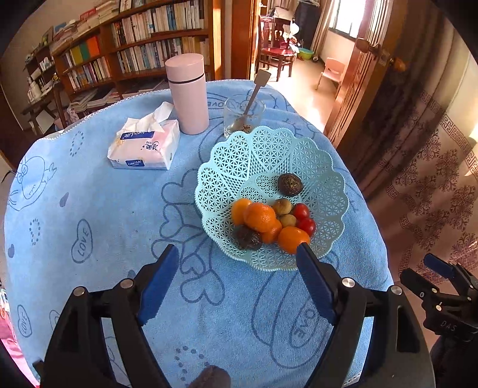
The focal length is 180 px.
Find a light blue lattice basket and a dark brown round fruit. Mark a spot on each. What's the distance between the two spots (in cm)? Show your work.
Light blue lattice basket: pixel (244, 166), depth ~ 29.9 cm
Dark brown round fruit: pixel (289, 184), depth ~ 27.3 cm
Gap across the image ~ 7.4 cm
Depth gap = 29.9 - 27.3 = 2.6 cm
Distance = sqrt(gap across the image**2 + depth gap**2) = sqrt(7.4**2 + 2.6**2) = 7.8 cm
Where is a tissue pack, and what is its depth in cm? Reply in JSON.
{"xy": [146, 142], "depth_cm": 27.5}
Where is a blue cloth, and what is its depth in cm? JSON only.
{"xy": [87, 223], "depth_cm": 25.0}
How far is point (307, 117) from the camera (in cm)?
168.4
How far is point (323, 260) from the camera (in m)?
0.236
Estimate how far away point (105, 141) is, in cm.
33.5
